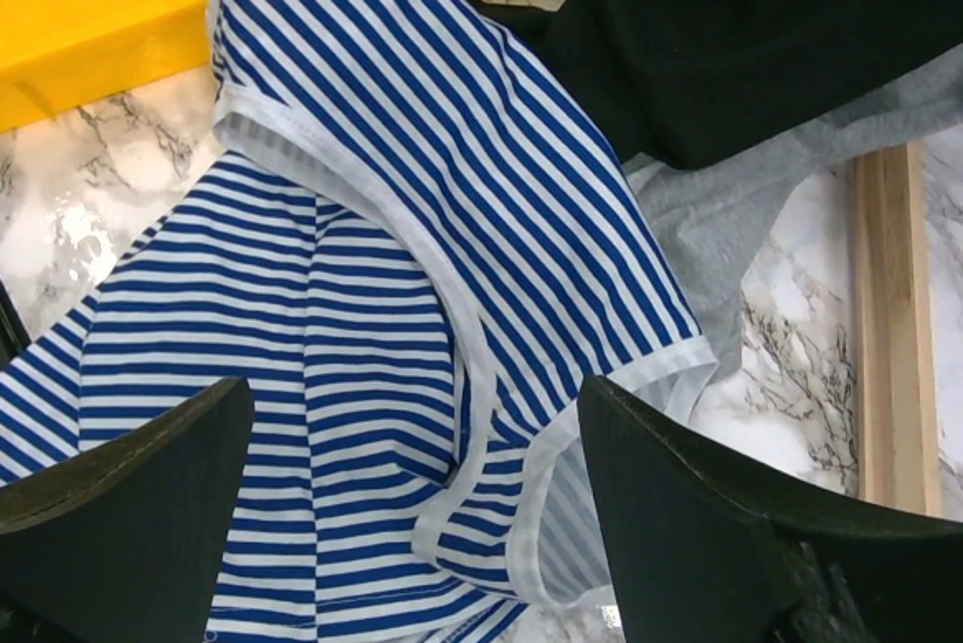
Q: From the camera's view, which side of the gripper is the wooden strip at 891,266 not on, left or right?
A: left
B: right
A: A
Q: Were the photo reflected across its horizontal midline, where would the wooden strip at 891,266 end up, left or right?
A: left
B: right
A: B
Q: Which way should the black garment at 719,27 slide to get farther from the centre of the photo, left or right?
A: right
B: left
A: A
